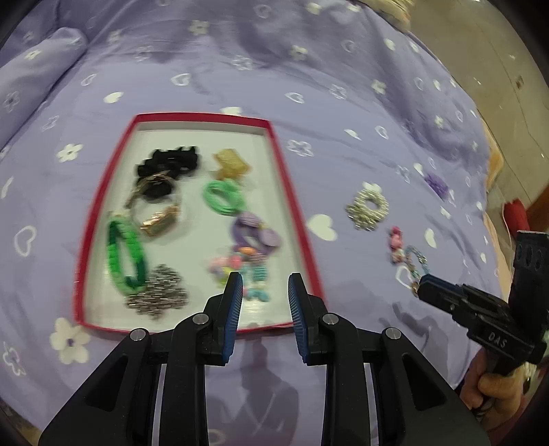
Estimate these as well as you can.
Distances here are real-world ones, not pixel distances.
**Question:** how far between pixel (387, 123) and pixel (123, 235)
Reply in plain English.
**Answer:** I get 63 centimeters.

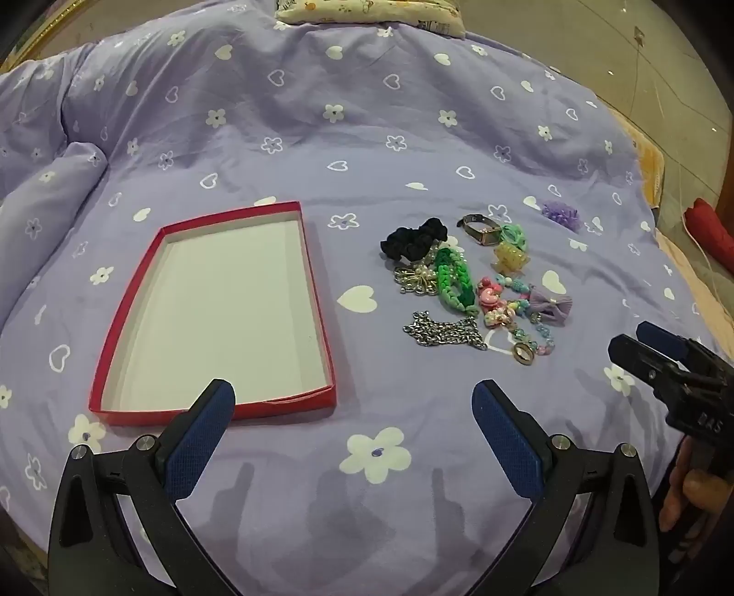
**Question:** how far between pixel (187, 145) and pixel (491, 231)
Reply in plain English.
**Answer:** I get 58 centimeters.

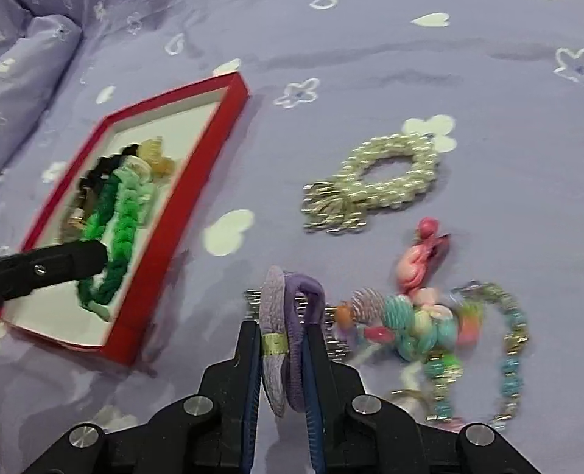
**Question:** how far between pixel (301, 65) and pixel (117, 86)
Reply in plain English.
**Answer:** I get 34 centimeters.

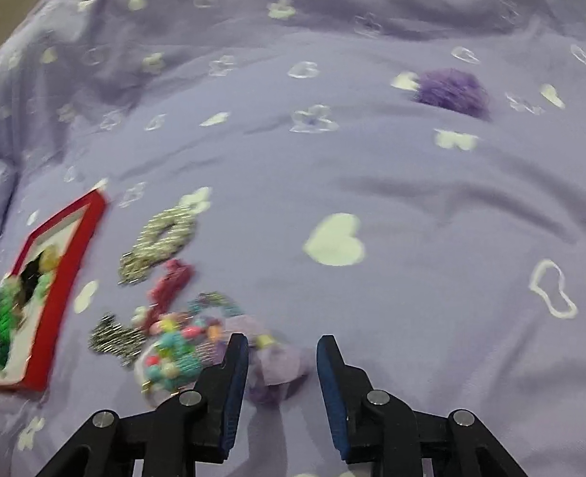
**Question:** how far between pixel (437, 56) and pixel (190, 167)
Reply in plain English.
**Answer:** I get 36 centimeters.

